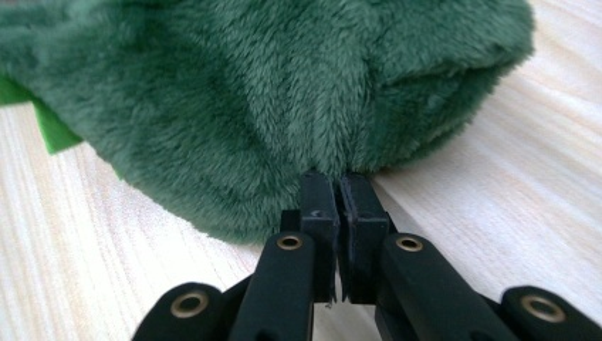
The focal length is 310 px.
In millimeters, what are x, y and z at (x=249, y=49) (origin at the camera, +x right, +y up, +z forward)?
(-14, 32, 82)

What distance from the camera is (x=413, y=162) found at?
113 millimetres

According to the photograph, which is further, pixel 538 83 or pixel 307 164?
pixel 538 83

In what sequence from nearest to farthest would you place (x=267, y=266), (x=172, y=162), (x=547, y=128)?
(x=267, y=266) → (x=172, y=162) → (x=547, y=128)

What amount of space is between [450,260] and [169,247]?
0.104 meters

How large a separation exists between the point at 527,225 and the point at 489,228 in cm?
1.2

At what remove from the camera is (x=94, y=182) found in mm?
142

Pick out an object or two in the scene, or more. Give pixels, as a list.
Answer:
- bright green scrap (43, 118)

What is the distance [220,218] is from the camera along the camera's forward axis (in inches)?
3.67

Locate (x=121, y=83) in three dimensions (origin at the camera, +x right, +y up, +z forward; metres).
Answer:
(-0.046, 0.022, 0.079)

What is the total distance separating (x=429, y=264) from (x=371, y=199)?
2.2cm

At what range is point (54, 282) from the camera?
12.5 centimetres

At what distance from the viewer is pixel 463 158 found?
0.116 metres

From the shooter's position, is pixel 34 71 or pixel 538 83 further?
pixel 538 83

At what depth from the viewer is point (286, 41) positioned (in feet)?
0.265

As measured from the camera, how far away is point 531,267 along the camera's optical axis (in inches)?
3.86

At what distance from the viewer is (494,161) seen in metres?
0.114
